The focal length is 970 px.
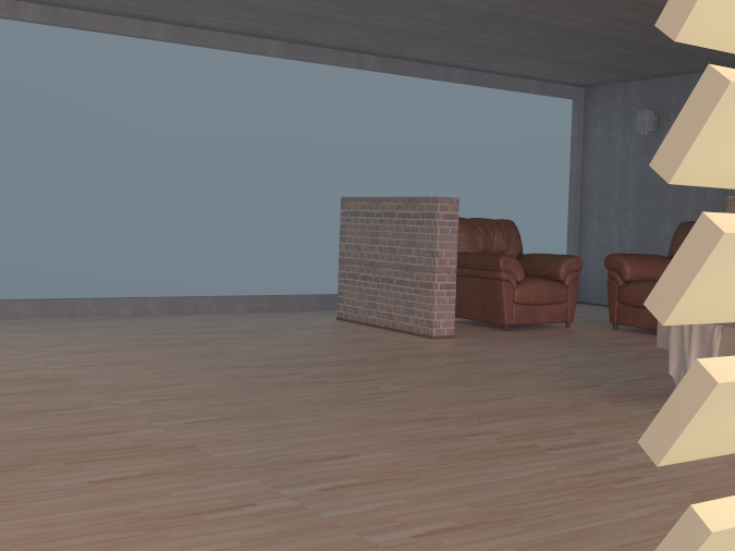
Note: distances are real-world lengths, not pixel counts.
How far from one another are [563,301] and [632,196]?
2.65 meters

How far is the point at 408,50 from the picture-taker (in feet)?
29.5

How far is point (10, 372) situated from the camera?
17.0 ft

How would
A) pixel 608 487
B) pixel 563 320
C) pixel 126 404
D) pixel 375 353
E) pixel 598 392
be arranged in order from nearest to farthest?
pixel 608 487 → pixel 126 404 → pixel 598 392 → pixel 375 353 → pixel 563 320

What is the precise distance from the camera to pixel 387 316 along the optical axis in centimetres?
770

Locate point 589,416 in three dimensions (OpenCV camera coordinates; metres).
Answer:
(1.02, 0.65, 4.40)

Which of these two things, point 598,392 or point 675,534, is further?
point 598,392

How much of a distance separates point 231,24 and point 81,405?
463cm

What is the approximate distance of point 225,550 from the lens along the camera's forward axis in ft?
8.32

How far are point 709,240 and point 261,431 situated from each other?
3.62m

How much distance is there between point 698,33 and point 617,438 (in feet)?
12.2

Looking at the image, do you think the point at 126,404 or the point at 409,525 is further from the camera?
the point at 126,404

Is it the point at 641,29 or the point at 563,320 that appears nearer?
the point at 641,29

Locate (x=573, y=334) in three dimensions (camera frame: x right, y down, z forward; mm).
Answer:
(1659, 478, 7723)

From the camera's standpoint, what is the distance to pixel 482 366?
5.87 meters

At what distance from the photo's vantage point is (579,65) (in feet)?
30.9

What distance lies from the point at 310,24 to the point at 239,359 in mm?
3362

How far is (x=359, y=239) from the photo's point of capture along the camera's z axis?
26.4 feet

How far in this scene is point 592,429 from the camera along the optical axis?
162 inches

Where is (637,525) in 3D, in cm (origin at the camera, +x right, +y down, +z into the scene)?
(79, 73, 281)

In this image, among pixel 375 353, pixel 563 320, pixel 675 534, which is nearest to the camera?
pixel 675 534

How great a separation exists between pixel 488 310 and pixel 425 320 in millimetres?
917

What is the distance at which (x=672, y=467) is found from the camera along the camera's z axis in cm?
349
